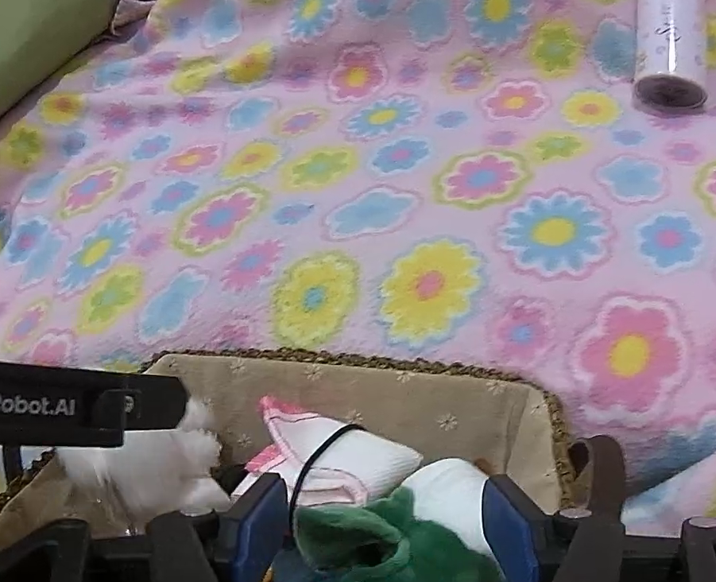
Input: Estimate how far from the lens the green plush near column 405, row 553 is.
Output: approximately 0.192 m
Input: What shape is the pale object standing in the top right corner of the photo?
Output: It is shaped like a cylinder.
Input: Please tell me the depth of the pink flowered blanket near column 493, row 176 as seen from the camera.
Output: approximately 0.399 m
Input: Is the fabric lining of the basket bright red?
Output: No, it's beige.
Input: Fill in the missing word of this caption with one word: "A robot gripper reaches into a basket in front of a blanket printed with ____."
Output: Flowers
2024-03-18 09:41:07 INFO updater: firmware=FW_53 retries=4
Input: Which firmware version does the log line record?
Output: The log line records firmware FW_53.
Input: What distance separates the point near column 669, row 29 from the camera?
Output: approximately 0.402 m
